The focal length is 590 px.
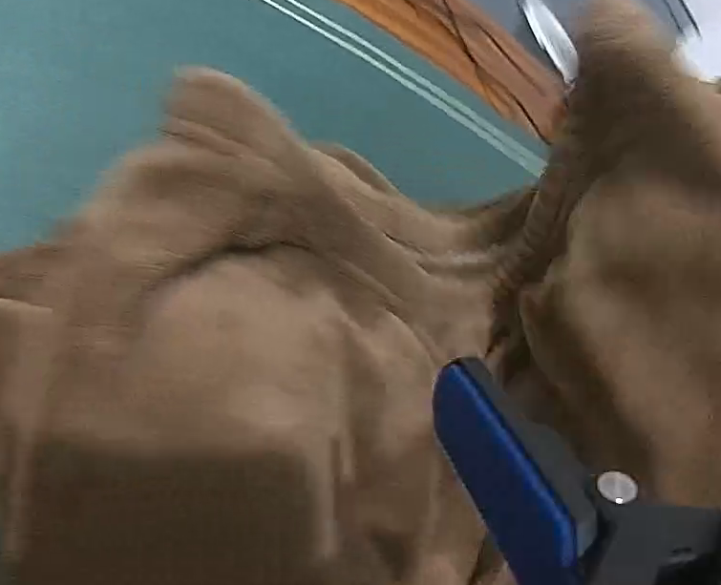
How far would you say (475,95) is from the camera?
19.92 inches

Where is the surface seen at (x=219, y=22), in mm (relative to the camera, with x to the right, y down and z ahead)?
(-78, -157, 308)

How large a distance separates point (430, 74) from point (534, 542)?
429 mm

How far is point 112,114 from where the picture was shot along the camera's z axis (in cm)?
24.1

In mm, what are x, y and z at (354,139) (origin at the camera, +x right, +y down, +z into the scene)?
(-2, -95, 361)

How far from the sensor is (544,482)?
0.09 metres

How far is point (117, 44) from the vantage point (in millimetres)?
253

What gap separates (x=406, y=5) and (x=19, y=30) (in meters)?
0.37

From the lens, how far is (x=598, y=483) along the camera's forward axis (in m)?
0.09

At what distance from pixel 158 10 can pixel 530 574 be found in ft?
1.01

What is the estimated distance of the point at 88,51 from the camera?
240mm

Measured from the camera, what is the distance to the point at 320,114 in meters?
0.34

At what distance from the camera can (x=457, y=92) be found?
1.581 feet

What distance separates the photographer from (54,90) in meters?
0.22

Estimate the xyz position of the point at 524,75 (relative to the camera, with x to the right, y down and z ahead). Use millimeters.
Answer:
(205, -240, 639)
